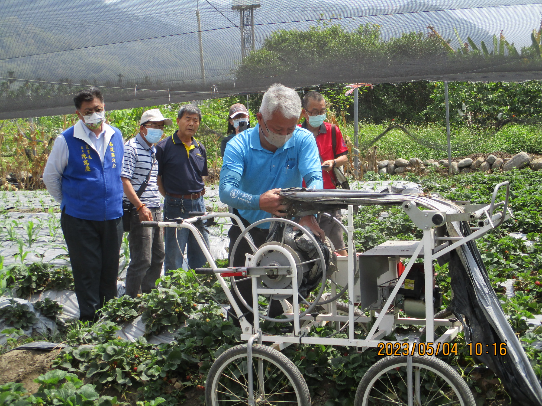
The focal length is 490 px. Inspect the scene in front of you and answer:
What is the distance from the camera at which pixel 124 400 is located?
3068 mm

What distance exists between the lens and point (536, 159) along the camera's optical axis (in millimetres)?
13445

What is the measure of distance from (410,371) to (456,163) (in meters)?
13.1

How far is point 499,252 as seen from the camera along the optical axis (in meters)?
4.62

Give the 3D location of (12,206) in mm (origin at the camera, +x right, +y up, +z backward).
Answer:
(-4366, -57, -8203)

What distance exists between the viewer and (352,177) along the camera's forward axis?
456 inches

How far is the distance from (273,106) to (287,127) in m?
0.15

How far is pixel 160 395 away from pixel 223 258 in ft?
7.78

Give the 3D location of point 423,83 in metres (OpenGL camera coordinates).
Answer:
(7.48, 5.84, -23.80)

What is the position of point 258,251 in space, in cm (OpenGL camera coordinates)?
(-7, -25, -256)

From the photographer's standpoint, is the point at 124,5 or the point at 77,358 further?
the point at 124,5

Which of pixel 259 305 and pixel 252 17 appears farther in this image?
pixel 252 17

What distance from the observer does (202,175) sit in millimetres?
4801

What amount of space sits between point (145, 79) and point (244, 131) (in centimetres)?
194

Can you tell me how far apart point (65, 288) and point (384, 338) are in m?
3.16

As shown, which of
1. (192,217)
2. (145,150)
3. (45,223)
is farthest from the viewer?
(45,223)

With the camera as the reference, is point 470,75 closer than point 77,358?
No

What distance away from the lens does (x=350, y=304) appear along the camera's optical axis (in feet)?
7.88

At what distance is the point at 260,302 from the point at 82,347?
4.07 ft

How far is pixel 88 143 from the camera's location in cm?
377

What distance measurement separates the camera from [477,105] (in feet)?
54.7

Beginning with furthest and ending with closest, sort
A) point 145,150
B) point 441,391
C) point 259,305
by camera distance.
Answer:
point 145,150 > point 259,305 > point 441,391

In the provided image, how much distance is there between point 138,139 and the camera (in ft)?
14.4
